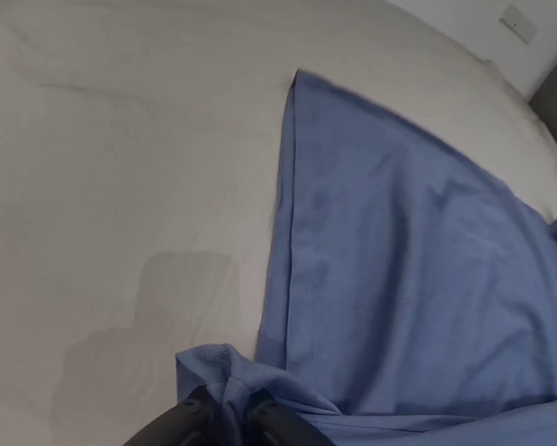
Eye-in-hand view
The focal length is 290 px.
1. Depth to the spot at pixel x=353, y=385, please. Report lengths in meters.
0.151m
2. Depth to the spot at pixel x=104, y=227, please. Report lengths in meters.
0.141m
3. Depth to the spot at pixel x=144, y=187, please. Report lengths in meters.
0.161m
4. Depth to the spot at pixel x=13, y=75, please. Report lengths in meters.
0.196m
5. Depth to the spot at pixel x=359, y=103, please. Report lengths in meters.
0.277m
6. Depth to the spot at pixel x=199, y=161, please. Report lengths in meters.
0.182m
